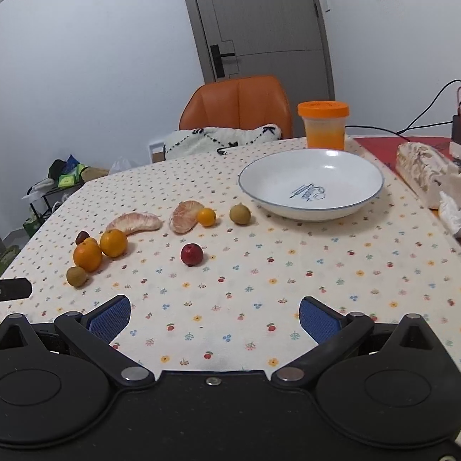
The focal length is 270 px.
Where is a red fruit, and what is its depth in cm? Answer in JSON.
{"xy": [190, 255], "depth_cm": 28.3}
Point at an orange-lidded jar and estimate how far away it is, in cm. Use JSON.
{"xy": [325, 117], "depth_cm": 40.1}
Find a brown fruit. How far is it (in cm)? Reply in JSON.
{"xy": [76, 276], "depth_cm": 28.8}
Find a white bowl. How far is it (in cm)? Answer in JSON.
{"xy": [303, 184], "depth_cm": 38.0}
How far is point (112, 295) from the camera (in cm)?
27.3
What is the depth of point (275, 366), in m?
0.17
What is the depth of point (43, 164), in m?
1.84
